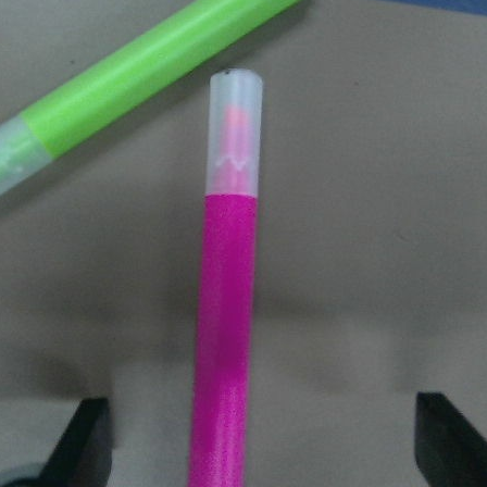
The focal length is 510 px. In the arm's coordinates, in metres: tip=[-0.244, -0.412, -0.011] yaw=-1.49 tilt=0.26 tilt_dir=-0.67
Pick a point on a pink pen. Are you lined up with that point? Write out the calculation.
Pink pen: pixel (225, 325)
Spot straight below the gripper: (259, 408)
Error right in the image ≈ -0.013 m
Error up in the image ≈ 0.028 m
Image right, in the arm's axes = (cos(yaw), sin(yaw)) = (cos(-1.49), sin(-1.49)) = (0.081, -0.997)
Image up, in the arm's axes = (-sin(yaw), cos(yaw)) = (0.997, 0.081)
Move = error right * image right + error up * image up = -0.013 * (0.081, -0.997) + 0.028 * (0.997, 0.081) = (0.027, 0.015) m
New position = tip + move = (-0.244, -0.412) + (0.027, 0.015) = (-0.217, -0.397) m
Length of the move = sqrt(0.027^2 + 0.015^2) = 0.031 m
Lined up (within 0.02 m)? 0.031 >= 0.02, so no
